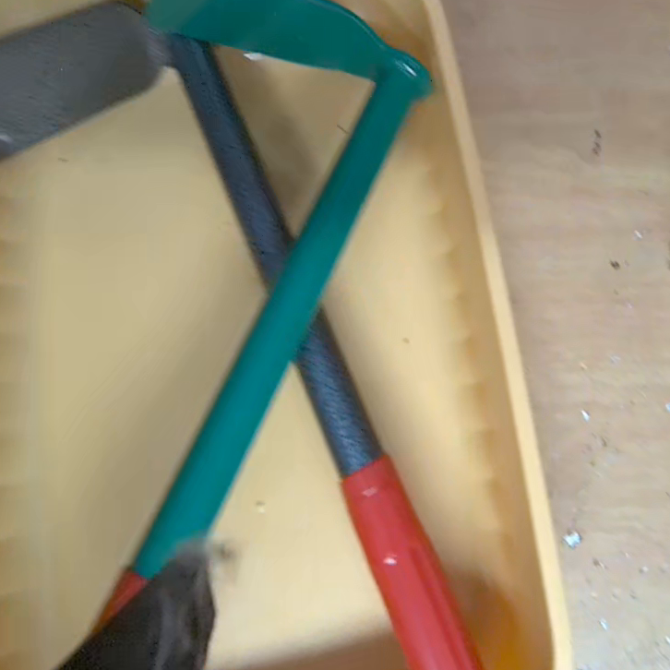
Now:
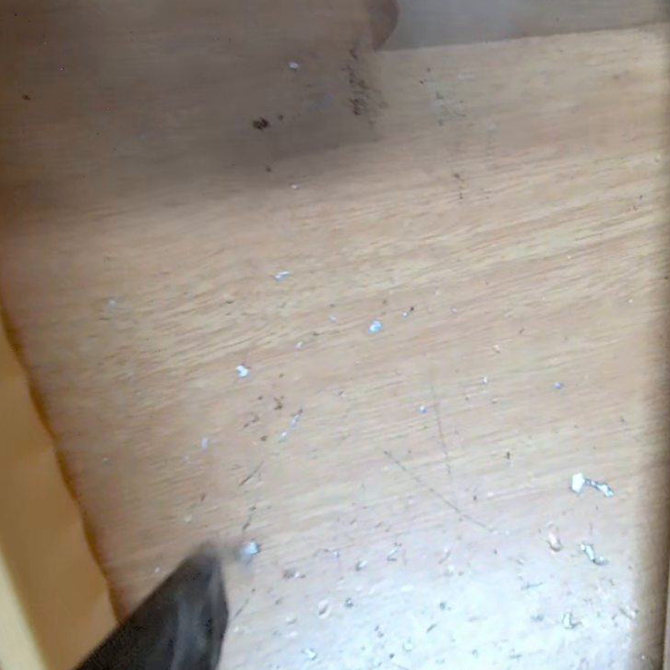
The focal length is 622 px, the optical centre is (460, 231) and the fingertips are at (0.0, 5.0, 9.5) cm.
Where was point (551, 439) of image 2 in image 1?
out of view
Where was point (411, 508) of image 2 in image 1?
out of view
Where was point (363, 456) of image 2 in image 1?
[653, 492]
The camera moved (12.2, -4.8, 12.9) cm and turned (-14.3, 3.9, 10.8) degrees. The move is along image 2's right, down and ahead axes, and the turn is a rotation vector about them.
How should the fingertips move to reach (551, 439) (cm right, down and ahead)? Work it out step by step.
Same point in image 1: out of view, so can't triangulate
Estimated depth ~ 22.2 cm
Right of the camera ~ 3.2 cm
Down from the camera ~ 7.0 cm
Offset = (right, down, depth) - fingertips = (3.2, 7.0, 22.2) - (0.0, 5.0, 9.5) = (3.2, 2.0, 12.7) cm
Is that point where the fingertips would close? no
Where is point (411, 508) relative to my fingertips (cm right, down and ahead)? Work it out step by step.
Same point in image 1: out of view, so can't triangulate
Estimated depth ~ 21.4 cm
Right of the camera ~ -1.7 cm
Down from the camera ~ 9.0 cm
Offset = (right, down, depth) - fingertips = (-1.7, 9.0, 21.4) - (0.0, 5.0, 9.5) = (-1.7, 4.0, 11.9) cm
Is that point where the fingertips would close? no
